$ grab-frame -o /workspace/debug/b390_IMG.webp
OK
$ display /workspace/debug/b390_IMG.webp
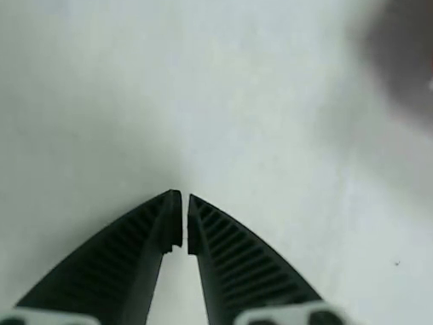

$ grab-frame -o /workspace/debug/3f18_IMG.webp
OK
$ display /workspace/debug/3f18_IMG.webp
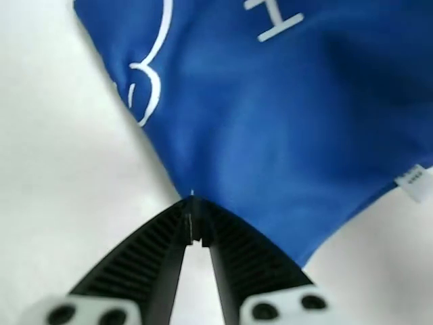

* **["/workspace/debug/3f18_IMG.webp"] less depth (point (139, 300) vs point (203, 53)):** Point (139, 300)
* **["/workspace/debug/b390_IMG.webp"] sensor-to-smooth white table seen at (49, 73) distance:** 13.1 centimetres
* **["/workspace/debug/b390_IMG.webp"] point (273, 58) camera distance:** 15.0 centimetres
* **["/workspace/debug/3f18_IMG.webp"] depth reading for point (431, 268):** 16.5 centimetres
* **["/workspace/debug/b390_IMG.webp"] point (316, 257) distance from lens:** 16.4 centimetres
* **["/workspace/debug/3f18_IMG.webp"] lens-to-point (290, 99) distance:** 13.5 centimetres
